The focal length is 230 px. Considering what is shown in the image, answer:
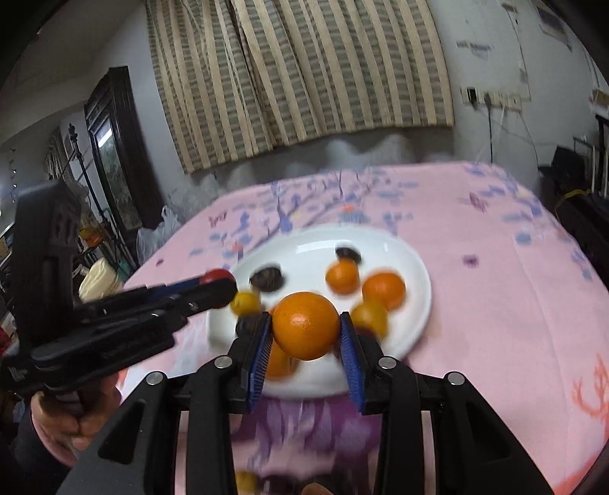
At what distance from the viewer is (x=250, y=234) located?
466 millimetres

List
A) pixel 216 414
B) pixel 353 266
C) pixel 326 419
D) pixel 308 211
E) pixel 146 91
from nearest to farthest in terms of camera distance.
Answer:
pixel 216 414 < pixel 326 419 < pixel 353 266 < pixel 308 211 < pixel 146 91

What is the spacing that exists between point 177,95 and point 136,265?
1514 mm

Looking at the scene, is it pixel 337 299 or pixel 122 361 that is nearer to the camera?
pixel 122 361

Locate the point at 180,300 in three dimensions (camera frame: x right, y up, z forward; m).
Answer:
(-0.073, -0.024, 0.122)

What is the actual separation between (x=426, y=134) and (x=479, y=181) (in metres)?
0.564

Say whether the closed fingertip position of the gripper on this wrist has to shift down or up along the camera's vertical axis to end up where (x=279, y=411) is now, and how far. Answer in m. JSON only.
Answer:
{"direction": "down", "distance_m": 0.098}

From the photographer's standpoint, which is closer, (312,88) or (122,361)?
(122,361)

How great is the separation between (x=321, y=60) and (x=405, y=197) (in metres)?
0.775

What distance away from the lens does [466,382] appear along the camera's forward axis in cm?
6.1

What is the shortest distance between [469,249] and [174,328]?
13.39 inches

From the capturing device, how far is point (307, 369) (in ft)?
0.656

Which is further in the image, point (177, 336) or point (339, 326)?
point (177, 336)

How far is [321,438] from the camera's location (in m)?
0.149

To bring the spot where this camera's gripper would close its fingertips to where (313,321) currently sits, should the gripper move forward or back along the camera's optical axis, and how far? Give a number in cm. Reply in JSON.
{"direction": "back", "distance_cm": 2.7}

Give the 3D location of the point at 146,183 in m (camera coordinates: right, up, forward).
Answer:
(-1.099, 0.527, 1.284)

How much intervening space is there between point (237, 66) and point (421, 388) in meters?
1.109

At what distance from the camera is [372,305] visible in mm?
200

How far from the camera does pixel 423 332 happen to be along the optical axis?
0.657 ft

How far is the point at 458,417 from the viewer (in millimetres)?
47

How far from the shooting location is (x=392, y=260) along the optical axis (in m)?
0.276

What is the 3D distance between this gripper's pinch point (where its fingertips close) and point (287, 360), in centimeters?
7.1

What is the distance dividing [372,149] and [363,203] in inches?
25.83

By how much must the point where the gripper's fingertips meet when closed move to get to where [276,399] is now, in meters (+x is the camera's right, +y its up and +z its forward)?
(-0.028, -0.091, 0.057)

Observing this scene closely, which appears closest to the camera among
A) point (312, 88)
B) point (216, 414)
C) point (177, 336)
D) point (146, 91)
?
point (216, 414)

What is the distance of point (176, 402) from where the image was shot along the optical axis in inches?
2.42

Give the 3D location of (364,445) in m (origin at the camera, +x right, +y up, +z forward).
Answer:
(0.045, -0.143, 0.134)
